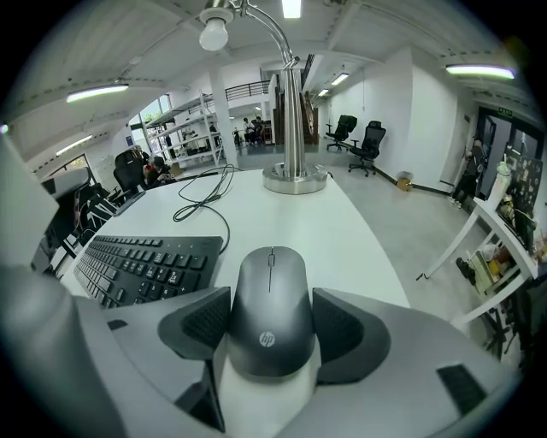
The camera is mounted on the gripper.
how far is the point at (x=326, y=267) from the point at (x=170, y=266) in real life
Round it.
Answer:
I'd say 7 inches.
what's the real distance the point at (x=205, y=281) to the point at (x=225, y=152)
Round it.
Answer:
That's roughly 139 inches.
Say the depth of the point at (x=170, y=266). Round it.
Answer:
5 inches from the camera.
